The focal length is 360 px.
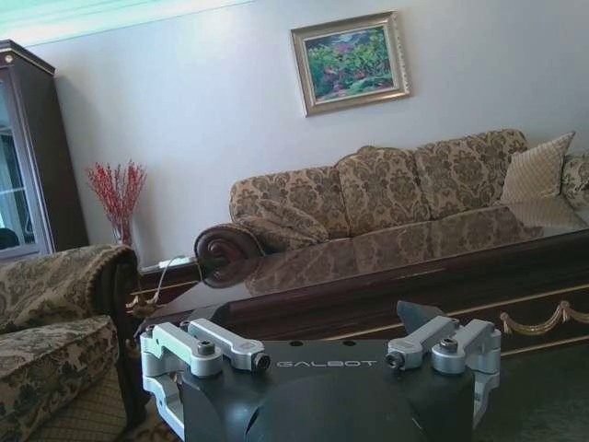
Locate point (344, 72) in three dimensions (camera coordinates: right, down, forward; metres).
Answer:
(0.359, -1.142, 2.671)

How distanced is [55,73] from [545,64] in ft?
11.945

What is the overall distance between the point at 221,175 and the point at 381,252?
2.057 metres

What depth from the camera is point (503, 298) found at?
63.8cm

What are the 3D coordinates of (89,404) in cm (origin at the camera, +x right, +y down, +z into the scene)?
(-59.7, 51.5, 104.0)

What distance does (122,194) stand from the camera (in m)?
2.573

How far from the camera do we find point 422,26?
2674mm

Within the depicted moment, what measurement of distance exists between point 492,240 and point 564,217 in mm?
238

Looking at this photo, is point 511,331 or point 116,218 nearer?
point 511,331

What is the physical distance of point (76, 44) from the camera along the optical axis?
2.660m

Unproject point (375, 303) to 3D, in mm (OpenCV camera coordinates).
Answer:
(138, 133, 627)

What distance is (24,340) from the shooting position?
36.04 inches

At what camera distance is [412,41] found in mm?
2676

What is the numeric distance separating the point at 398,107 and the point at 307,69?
28.52 inches

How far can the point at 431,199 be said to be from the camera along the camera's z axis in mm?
2364

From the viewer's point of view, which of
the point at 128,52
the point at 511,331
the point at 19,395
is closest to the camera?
the point at 511,331

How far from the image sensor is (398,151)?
2.466 meters

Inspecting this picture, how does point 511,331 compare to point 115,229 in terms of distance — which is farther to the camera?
point 115,229

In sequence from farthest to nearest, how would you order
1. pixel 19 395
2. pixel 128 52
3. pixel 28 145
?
pixel 128 52, pixel 28 145, pixel 19 395

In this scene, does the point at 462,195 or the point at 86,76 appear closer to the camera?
the point at 462,195

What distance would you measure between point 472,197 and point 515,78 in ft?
3.623

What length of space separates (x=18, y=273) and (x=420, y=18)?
291.9cm

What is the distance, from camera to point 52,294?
115.6 cm
